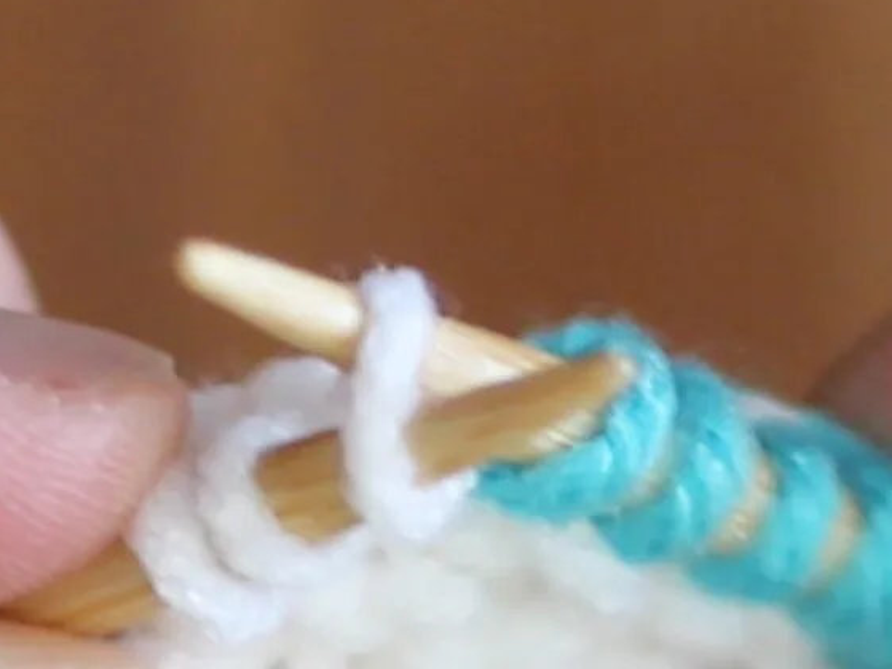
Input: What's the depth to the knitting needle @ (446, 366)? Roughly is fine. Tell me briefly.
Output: The knitting needle @ (446, 366) sits about 14 cm away.
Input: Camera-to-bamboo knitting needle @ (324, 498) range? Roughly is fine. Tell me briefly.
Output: Its depth is about 14 cm.
